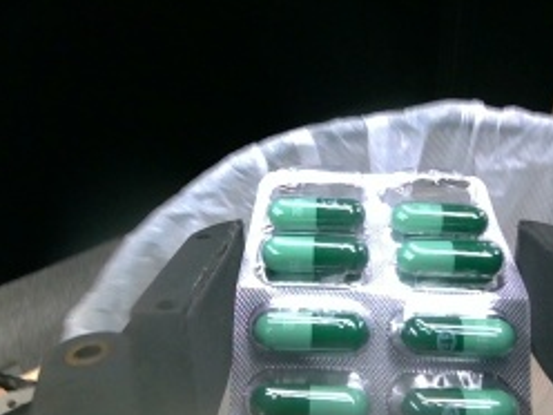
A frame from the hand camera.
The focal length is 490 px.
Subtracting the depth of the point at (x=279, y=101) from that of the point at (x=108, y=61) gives -19.6 cm.
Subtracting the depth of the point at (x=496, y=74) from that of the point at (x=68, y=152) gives -24.2 cm.
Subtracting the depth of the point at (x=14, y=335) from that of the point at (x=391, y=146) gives -94.4 cm.
